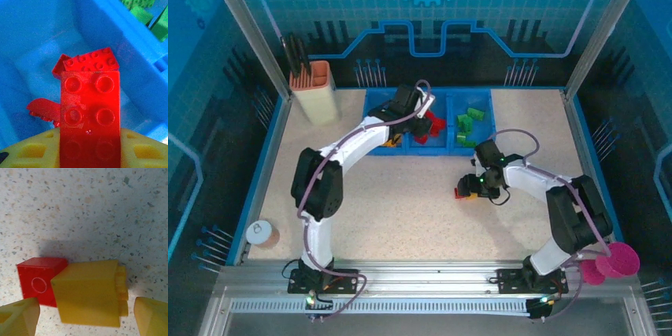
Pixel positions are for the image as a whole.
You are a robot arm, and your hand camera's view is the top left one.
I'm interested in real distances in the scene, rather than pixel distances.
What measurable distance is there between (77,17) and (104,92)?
191mm

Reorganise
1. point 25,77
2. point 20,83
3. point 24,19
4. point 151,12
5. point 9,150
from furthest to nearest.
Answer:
point 151,12 → point 25,77 → point 20,83 → point 24,19 → point 9,150

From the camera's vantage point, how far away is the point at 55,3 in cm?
21.2

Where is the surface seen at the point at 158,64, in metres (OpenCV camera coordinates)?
(0.067, -0.018, 0.136)

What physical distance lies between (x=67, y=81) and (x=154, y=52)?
9.9cm

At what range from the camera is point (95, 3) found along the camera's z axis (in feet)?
0.527

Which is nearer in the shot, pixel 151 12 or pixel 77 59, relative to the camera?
pixel 77 59

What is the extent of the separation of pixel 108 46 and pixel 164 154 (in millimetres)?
156

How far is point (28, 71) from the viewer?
259mm

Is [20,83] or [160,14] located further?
[20,83]

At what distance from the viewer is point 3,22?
193mm

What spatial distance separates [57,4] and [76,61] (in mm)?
95

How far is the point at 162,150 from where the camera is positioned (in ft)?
0.207

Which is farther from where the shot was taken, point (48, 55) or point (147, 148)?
point (48, 55)

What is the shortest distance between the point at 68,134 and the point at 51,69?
0.632ft

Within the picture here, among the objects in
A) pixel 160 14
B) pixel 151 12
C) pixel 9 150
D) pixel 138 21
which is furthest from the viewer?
pixel 151 12

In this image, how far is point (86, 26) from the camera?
0.223m

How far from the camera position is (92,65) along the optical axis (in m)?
0.185

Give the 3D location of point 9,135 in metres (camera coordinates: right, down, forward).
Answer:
(-0.061, 0.042, 0.127)

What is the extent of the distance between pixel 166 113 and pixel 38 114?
14.1 cm

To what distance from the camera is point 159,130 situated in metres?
0.173

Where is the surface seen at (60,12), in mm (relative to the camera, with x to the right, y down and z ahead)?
(-36, -109, 231)

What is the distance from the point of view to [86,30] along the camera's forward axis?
0.767ft
